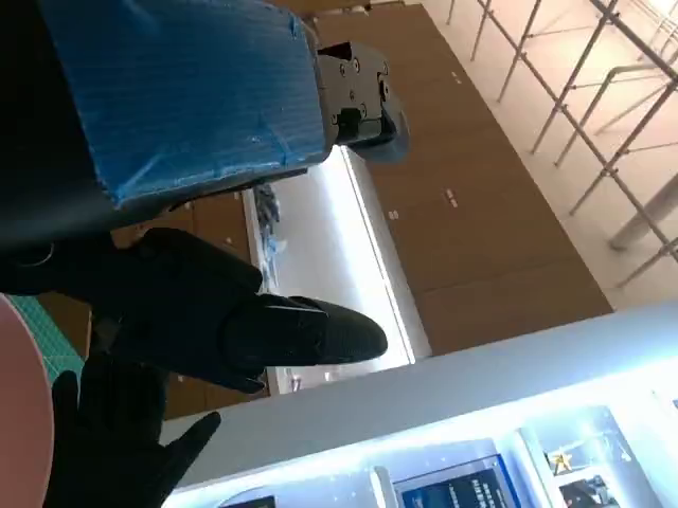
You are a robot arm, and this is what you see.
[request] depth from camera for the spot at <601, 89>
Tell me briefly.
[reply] The spot at <601, 89> sits 8.9 feet from the camera.
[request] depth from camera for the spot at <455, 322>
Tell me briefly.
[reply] The spot at <455, 322> sits 5.7 feet from the camera.
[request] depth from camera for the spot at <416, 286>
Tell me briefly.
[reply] The spot at <416, 286> sits 6.0 feet from the camera.
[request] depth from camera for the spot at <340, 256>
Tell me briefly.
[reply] The spot at <340, 256> sits 7.0 feet from the camera.
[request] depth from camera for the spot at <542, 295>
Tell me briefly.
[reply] The spot at <542, 295> sits 5.8 feet from the camera.
